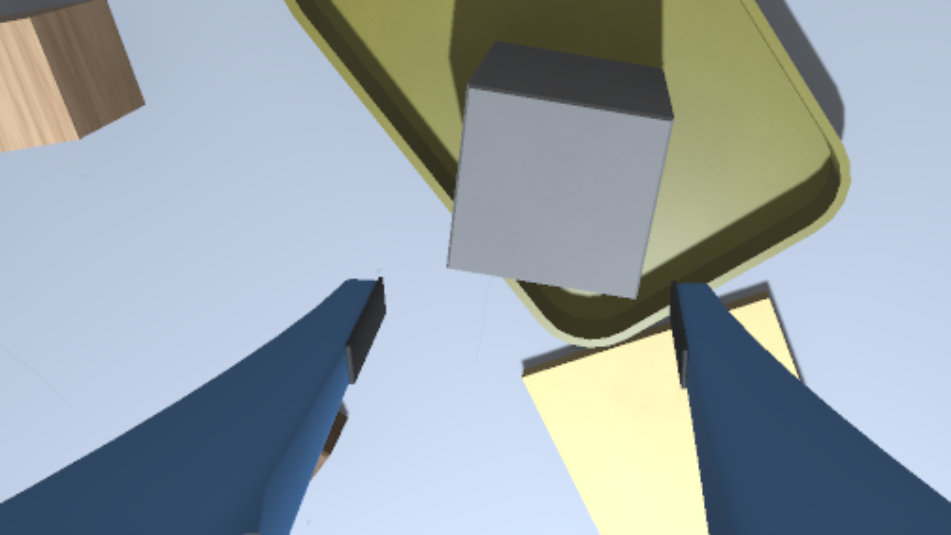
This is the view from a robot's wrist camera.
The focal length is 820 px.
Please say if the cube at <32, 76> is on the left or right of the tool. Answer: left
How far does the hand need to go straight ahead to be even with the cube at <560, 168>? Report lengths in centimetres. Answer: 7.1
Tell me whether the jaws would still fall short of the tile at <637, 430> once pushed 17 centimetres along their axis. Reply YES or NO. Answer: NO
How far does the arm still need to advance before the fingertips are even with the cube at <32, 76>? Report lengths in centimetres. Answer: 9.4
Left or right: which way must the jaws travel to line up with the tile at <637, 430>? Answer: right
